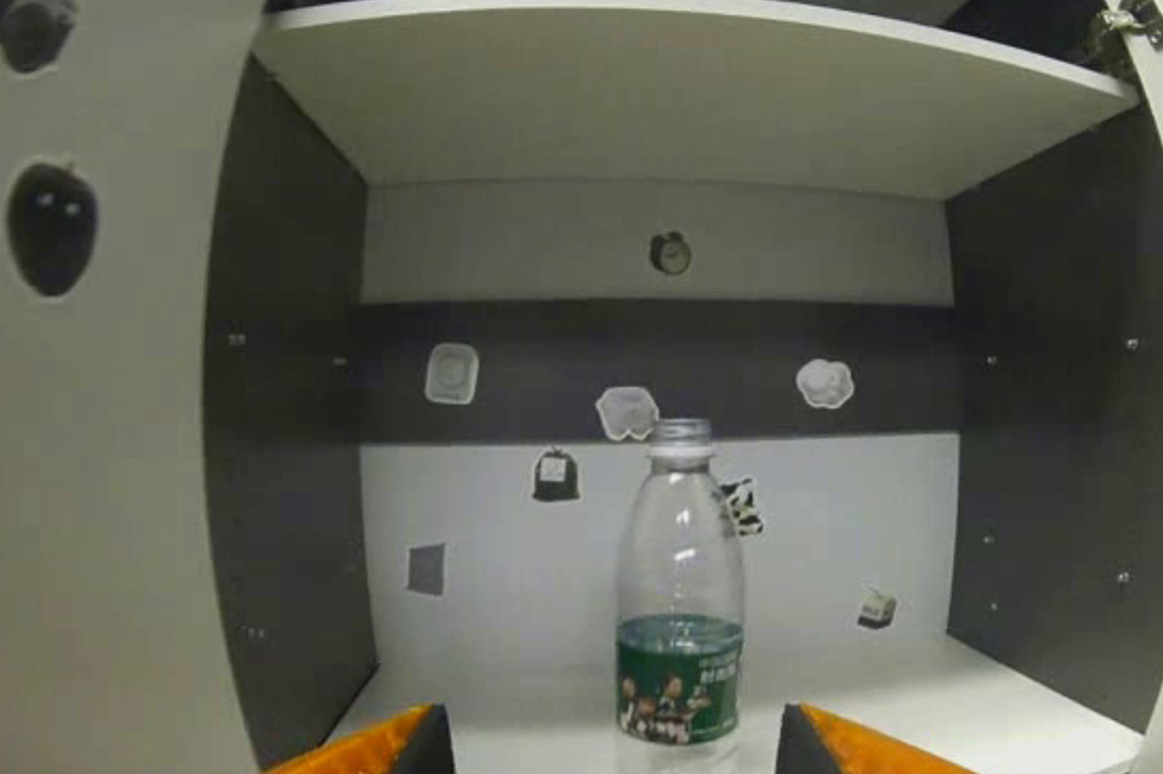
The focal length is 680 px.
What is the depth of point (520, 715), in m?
0.43
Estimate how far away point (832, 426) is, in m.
0.53
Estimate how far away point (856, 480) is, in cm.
52.8
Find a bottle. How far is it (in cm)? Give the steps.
Pixel: (683, 569)
Edges: (618, 621), (742, 621)
Apparent size = 742 - 618 = 124 px
Real size ≈ 5.7 cm
Depth = focal length * real size / apparent size = 680 * 5.7 / 124 = 31.3 cm
